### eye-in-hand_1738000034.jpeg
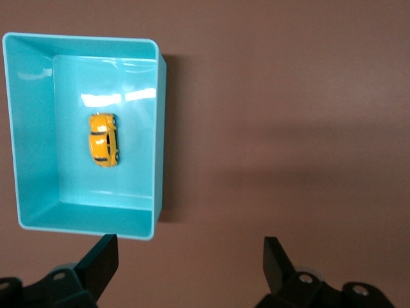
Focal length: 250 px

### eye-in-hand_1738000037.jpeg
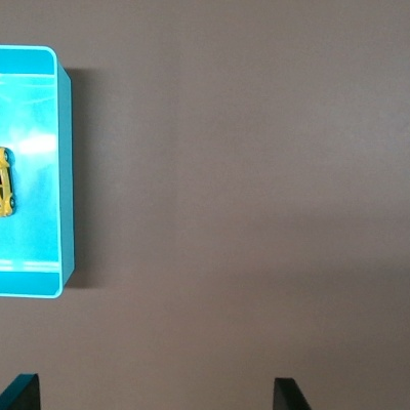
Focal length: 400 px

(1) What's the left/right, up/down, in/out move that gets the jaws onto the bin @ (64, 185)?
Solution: 0.155 metres to the left, then 0.119 metres up, then 0.401 metres forward
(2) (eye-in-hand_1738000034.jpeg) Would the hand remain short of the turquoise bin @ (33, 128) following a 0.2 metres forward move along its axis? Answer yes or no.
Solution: Yes
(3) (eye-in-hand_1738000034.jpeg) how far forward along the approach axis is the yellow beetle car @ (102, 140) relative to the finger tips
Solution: About 0.302 metres
